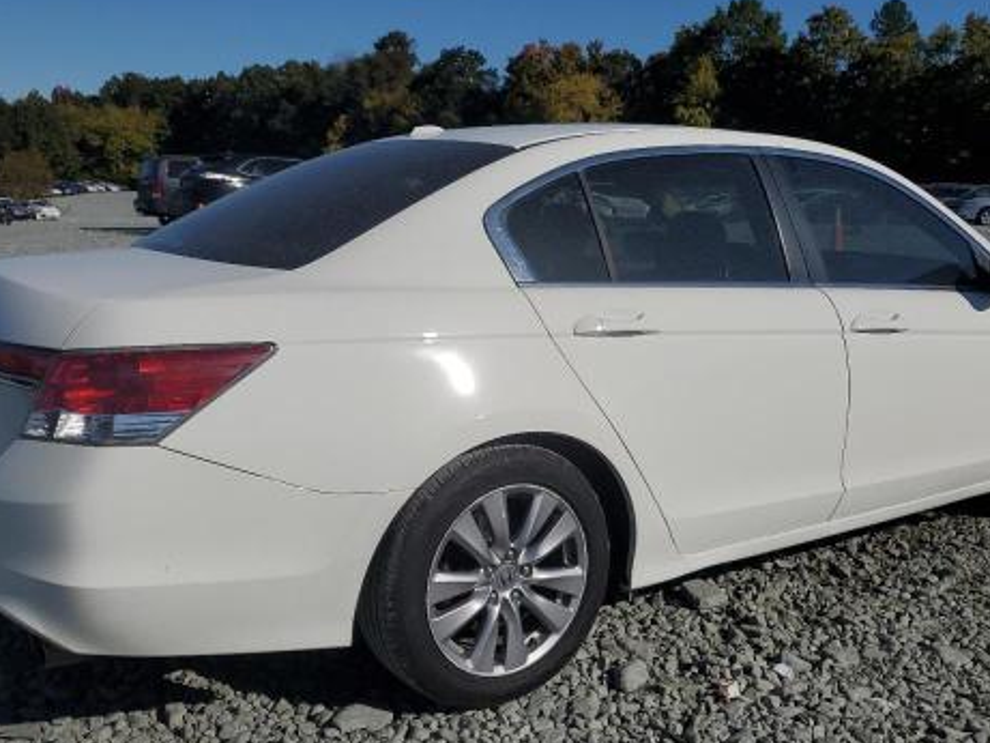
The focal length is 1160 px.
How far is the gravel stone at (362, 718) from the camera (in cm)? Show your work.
Endpoints: (331, 721), (393, 716)
True size ≈ 16.6 cm
Apparent size = √((393 - 331)² + (721 - 716)²) = 62 px
Depth = focal length × true size / apparent size = 1160 × 16.6 / 62 = 310.6 cm
